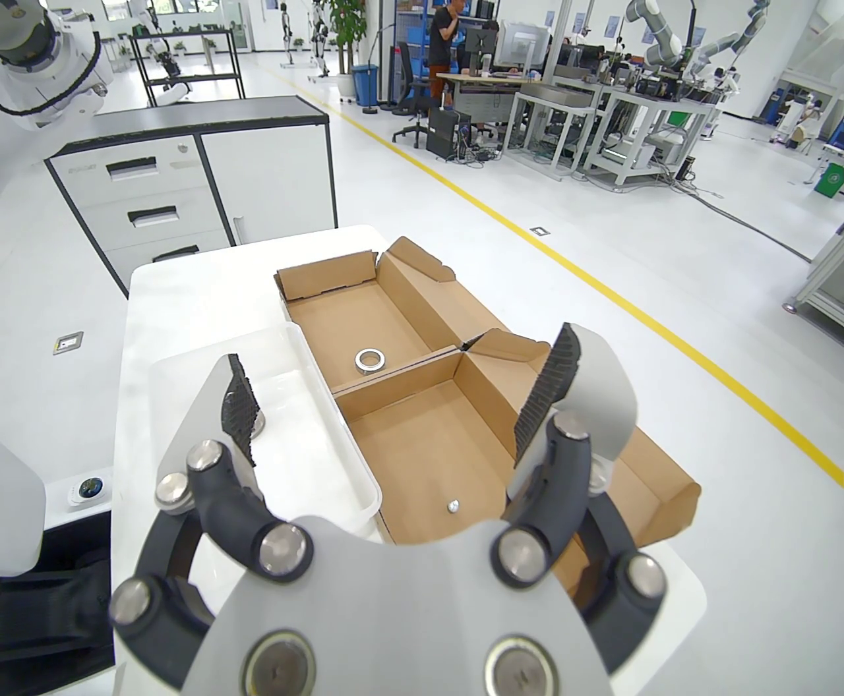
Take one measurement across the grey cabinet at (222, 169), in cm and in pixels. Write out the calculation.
Real size ≈ 77.3 cm
Endpoints: (73, 215), (329, 137)
Size in the image = √((329 − 73)² + (215 − 137)²) = 268 px
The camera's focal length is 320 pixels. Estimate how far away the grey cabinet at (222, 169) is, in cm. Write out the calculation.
Distance = focal length × real size ÷ size in the image = 320 × 77.3 ÷ 268 = 92.3 cm
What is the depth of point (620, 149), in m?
3.13
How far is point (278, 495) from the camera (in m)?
0.40
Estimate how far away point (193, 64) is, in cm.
407.2
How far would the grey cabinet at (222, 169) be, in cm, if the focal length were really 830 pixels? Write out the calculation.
Distance = focal length × real size ÷ size in the image = 830 × 77.3 ÷ 268 = 239.4 cm
